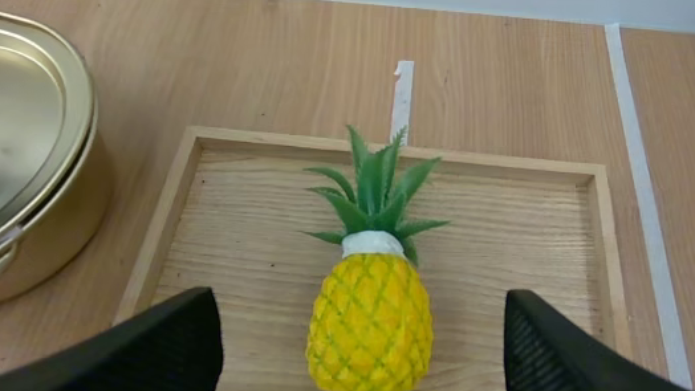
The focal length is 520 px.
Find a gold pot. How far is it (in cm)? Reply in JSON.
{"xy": [49, 157], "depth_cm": 24.0}
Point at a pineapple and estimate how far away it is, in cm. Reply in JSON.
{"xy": [370, 335], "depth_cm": 21.5}
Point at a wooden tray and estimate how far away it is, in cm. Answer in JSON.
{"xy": [532, 220], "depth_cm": 31.1}
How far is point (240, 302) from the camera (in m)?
0.275
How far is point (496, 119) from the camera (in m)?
0.359
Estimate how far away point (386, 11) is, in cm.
40.9
